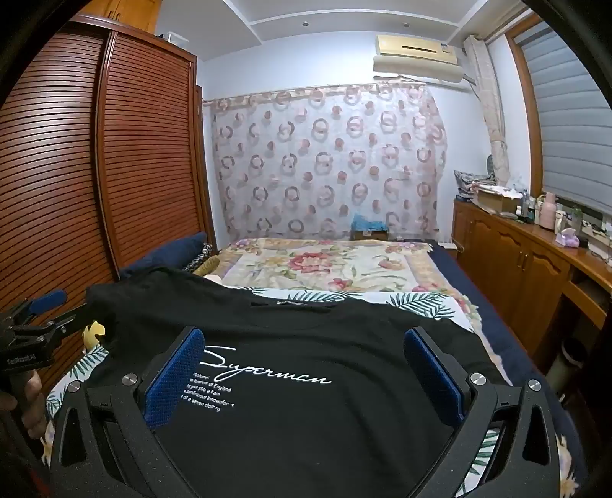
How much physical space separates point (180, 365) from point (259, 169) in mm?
2231

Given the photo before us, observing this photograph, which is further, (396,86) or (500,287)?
(396,86)

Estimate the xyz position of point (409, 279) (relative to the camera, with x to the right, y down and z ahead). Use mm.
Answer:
(493, 83, 1041)

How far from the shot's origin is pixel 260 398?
24.7 centimetres

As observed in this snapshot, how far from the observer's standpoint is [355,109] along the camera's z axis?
173.9 cm

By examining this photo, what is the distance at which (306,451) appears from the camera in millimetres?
179

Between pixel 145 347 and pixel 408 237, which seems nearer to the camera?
pixel 145 347

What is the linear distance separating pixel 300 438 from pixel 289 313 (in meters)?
0.231

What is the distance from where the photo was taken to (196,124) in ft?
3.857

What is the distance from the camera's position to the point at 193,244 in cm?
49.6

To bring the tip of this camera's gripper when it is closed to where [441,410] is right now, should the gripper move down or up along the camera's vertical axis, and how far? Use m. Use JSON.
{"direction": "down", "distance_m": 0.019}

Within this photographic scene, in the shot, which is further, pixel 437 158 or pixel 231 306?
pixel 437 158

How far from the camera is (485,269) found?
1362 mm

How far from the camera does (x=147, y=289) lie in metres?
0.362

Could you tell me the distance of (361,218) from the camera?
2.098 m

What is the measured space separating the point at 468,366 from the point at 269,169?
216.1 centimetres

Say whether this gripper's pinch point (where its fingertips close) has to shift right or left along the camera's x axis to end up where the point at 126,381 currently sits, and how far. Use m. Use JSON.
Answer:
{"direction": "left", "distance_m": 0.064}

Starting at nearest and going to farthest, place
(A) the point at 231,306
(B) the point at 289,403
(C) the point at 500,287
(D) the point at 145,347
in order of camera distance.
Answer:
(B) the point at 289,403, (D) the point at 145,347, (A) the point at 231,306, (C) the point at 500,287

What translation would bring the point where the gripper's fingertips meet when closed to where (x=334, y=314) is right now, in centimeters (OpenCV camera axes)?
(5.0, 5.2, 26.0)

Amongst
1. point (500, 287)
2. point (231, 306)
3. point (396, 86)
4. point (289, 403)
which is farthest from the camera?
point (396, 86)

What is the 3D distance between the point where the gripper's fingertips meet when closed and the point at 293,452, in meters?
0.160

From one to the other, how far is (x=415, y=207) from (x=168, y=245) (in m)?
2.033

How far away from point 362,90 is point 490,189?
1347 millimetres

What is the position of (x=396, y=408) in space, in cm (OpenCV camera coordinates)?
(10.1, 16.2, 21.1)

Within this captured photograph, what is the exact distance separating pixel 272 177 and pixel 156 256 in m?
1.829

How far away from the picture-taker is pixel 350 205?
2.086 metres

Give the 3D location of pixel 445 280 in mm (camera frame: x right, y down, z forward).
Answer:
(669, 91, 987)
